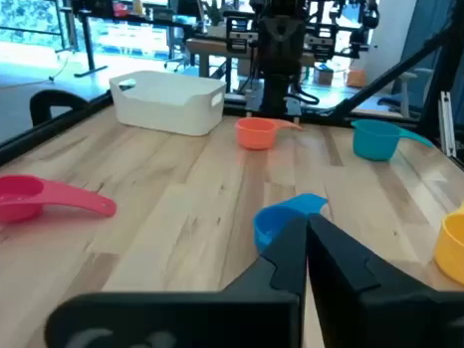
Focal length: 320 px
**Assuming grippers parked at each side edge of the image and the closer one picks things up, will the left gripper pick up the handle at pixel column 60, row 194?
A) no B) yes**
B)

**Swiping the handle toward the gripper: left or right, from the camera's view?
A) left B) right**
B)

